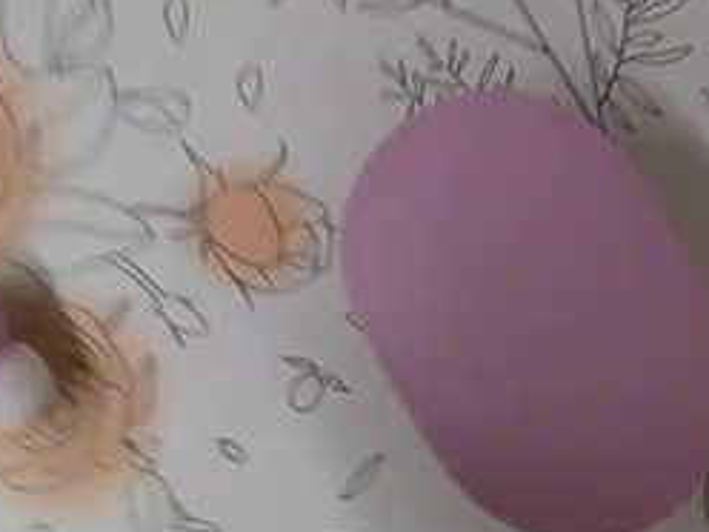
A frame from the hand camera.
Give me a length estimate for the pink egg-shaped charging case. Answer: 5.8 centimeters
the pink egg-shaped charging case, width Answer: 4.0 centimeters
